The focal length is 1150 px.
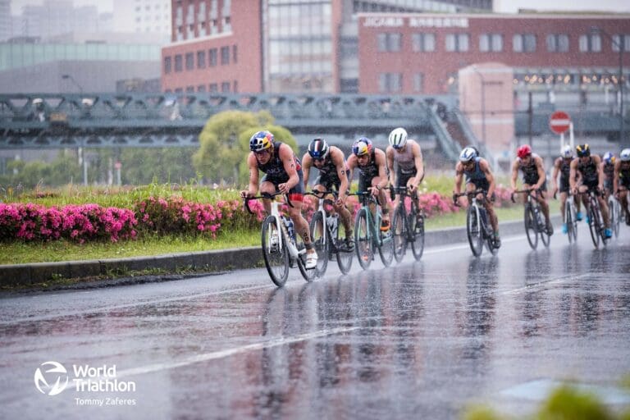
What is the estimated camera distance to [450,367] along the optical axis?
23.2 feet

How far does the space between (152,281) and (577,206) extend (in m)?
10.6

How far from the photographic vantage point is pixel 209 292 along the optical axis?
41.4 feet

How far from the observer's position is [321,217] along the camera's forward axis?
49.2ft

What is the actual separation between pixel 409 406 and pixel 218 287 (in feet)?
25.5

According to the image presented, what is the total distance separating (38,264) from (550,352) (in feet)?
25.2

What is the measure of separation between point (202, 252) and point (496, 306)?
21.1 feet

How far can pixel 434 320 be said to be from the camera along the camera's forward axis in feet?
31.9

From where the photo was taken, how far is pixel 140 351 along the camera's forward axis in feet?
25.6

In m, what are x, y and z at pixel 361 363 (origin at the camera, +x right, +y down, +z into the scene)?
(0.29, 0.96, 7.20)

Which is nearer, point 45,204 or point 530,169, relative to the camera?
point 45,204

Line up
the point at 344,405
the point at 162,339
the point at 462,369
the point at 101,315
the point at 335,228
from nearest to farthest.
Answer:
the point at 344,405 → the point at 462,369 → the point at 162,339 → the point at 101,315 → the point at 335,228

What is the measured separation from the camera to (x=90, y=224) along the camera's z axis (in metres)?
16.3

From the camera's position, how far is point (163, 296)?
1218 centimetres

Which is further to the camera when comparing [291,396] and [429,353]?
[429,353]

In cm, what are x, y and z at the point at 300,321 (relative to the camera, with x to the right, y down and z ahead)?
(-12, 94, 972)

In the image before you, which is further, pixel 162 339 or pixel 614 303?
pixel 614 303

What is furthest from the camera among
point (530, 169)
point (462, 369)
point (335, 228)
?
point (530, 169)

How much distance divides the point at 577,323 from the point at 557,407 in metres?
6.90

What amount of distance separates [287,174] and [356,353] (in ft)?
19.9

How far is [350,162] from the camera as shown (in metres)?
16.4

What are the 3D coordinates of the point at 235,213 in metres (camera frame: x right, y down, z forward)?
(-1.38, 0.06, 20.00)

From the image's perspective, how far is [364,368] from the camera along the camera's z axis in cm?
700
